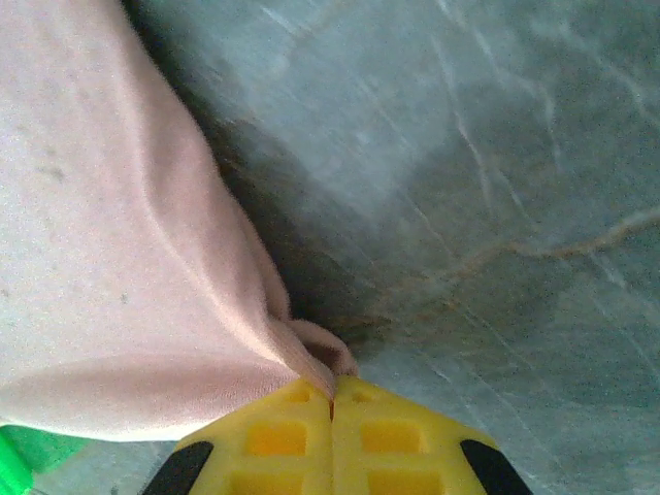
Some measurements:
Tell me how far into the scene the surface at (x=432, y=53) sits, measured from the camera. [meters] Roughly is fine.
roughly 0.06 m
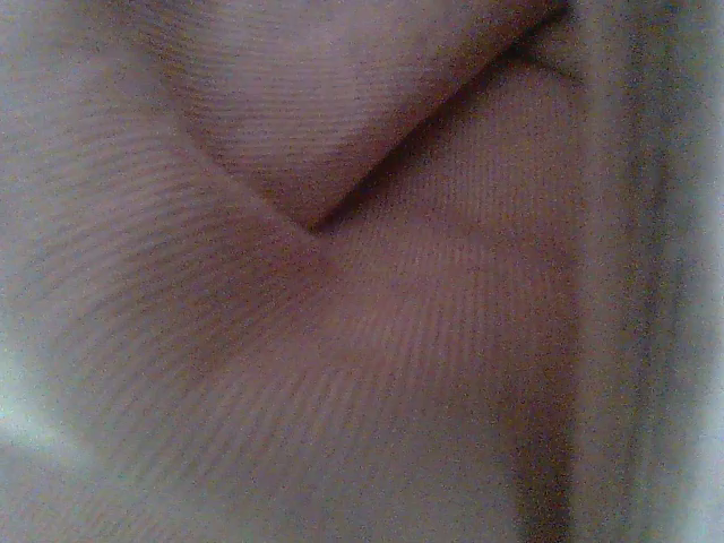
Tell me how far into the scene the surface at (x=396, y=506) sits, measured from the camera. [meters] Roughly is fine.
roughly 0.06 m
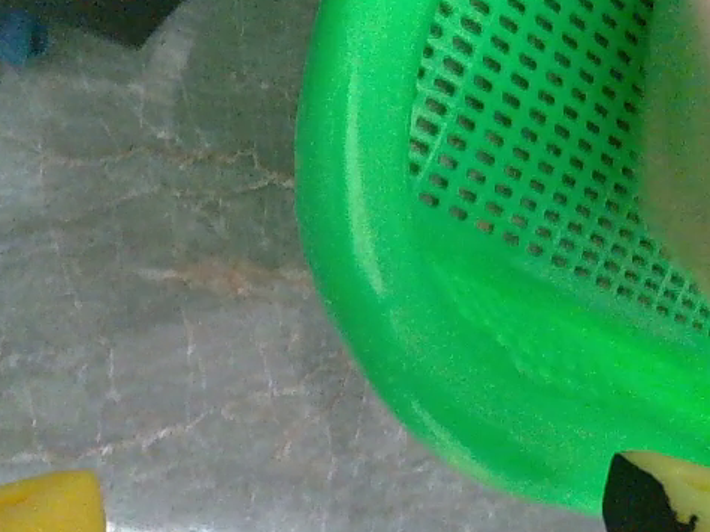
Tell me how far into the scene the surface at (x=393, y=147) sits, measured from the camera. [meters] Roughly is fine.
roughly 0.08 m
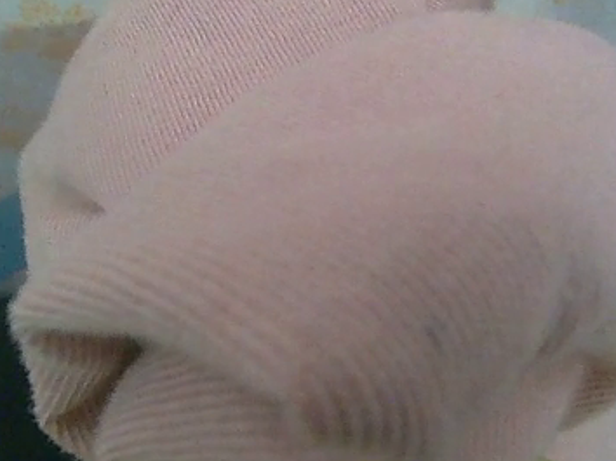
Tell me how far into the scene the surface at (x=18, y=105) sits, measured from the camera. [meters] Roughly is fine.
roughly 0.41 m
